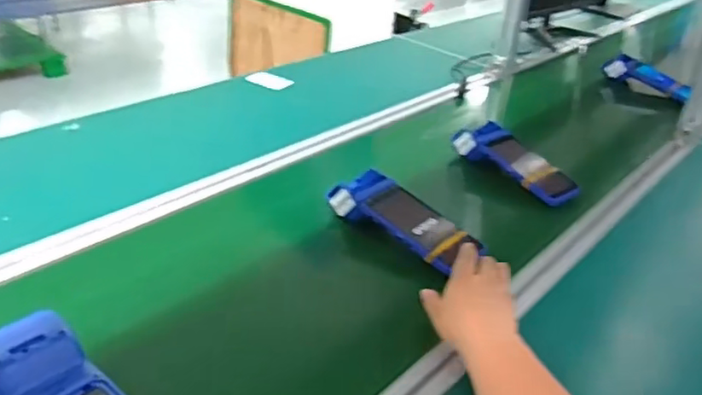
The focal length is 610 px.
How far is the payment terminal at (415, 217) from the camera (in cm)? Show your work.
Endpoints: (351, 180), (482, 253)
Actual size ≈ 20.0 cm
Apparent size = √((482 − 351)² + (253 − 180)²) = 150 px
Depth = focal length × actual size ÷ apparent size = 610 × 20.0 ÷ 150 = 81.3 cm
